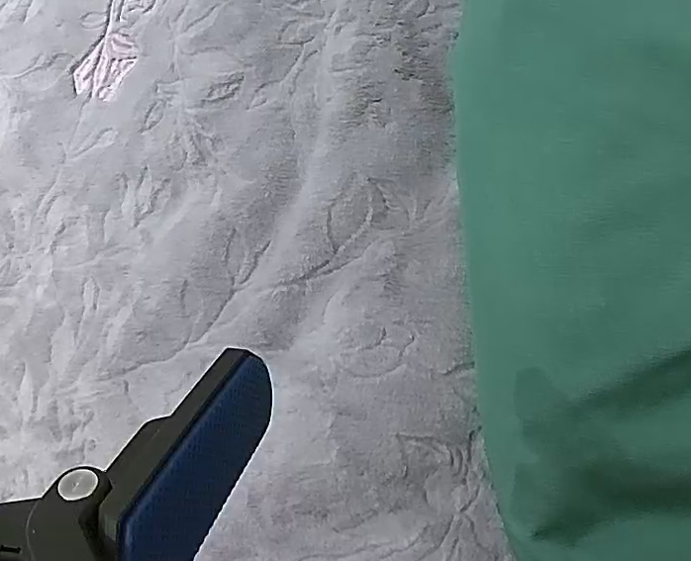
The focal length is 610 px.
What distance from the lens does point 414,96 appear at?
26.0 cm

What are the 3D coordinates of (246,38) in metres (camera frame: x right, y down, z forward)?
(-0.055, -0.117, 0.289)

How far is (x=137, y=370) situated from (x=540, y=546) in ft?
0.635

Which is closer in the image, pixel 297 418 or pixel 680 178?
pixel 680 178

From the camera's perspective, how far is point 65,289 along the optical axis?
0.991 ft

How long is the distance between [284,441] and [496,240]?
0.413ft

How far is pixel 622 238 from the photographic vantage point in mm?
180

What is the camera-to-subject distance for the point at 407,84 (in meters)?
0.261

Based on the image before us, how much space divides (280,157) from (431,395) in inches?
4.85

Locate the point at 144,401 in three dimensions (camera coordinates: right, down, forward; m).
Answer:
(-0.098, 0.059, 0.279)

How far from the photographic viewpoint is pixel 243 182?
279 mm

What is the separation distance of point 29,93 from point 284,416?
0.241m

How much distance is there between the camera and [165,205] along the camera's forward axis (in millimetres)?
290

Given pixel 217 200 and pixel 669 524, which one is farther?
pixel 217 200

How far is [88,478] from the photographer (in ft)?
0.274

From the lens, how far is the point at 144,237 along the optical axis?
291 mm

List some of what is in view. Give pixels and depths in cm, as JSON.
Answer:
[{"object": "lilac bedspread", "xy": [218, 147], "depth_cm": 28.5}]

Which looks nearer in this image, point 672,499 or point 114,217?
point 672,499
